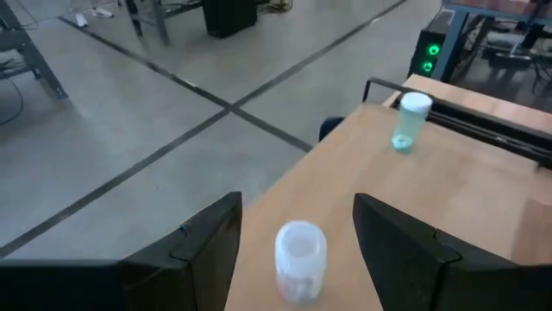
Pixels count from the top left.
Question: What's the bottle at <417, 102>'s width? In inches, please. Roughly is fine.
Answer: 1

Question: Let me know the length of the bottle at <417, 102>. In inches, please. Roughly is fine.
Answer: 3

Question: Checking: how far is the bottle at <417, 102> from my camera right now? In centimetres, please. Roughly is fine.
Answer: 27

